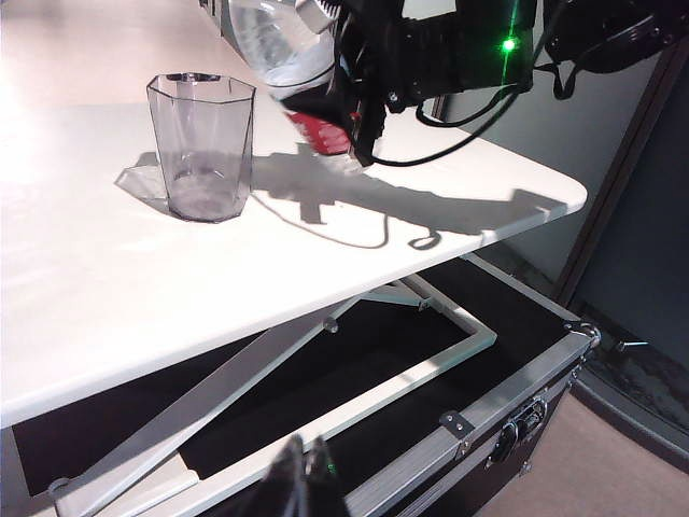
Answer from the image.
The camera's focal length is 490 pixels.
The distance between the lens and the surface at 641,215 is one hundred fifteen centimetres.
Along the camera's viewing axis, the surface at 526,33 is thirty-four centimetres out.
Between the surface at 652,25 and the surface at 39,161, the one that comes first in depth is the surface at 652,25.
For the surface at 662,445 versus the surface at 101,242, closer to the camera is the surface at 101,242.
